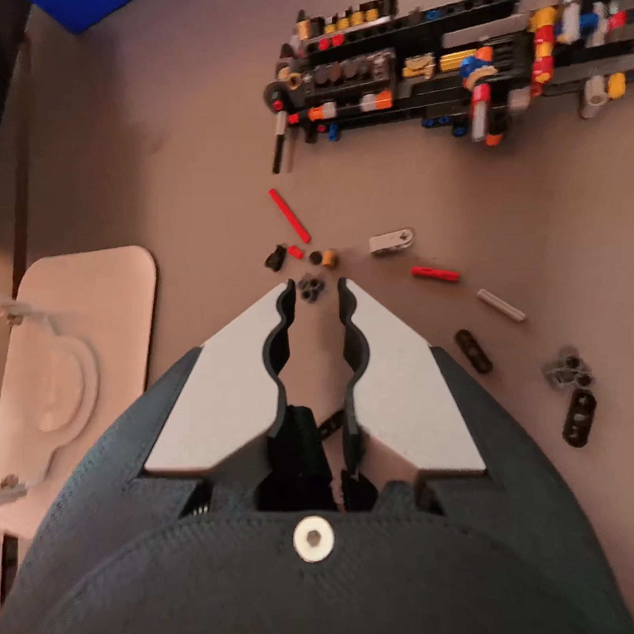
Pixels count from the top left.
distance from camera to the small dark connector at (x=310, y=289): 187 millimeters
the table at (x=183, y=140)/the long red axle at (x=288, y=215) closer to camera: the long red axle
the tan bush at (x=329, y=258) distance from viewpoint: 186 millimeters
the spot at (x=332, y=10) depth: 220 millimeters
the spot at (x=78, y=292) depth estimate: 268 millimeters
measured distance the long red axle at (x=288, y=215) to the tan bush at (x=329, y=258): 43 millimeters
